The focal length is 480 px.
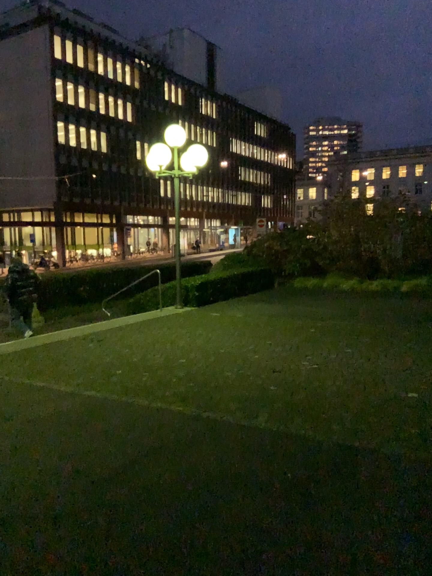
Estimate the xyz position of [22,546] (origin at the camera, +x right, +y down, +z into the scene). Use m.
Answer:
(-1.03, 1.41, 2.56)

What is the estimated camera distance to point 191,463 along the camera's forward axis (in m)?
3.45

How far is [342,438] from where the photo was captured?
12.4ft

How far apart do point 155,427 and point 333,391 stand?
187cm

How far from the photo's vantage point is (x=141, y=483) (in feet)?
10.5

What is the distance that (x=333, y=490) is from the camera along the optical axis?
303cm

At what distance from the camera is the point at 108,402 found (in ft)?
15.6

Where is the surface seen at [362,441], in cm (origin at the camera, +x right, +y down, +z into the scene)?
(115, 124, 374)

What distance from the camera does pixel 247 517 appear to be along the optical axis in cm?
278

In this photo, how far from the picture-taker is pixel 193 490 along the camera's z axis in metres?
3.08

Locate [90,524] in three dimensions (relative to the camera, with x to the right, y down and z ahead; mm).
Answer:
(-716, 1389, 2748)

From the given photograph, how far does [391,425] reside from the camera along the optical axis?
13.2ft

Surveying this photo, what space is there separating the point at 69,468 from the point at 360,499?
1988 millimetres

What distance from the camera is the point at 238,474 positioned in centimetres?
327
